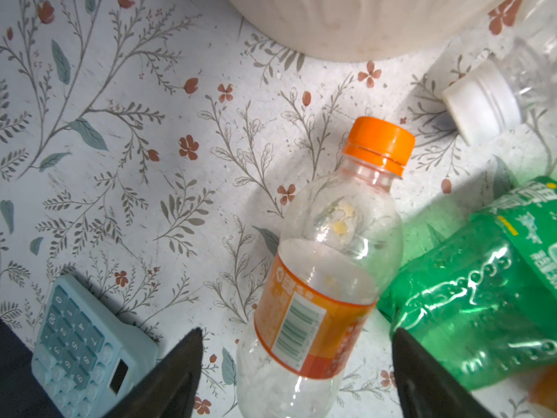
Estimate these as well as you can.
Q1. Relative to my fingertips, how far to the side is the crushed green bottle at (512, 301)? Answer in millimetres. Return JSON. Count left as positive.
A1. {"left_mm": -101}

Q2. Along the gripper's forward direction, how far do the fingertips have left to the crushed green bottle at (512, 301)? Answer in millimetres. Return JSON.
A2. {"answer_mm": 16}

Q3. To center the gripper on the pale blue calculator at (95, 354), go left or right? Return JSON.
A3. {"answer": "left"}

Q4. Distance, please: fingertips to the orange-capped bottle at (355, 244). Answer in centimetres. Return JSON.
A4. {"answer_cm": 4.8}

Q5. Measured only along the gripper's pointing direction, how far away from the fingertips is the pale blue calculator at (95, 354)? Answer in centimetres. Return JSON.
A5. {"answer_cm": 6.5}

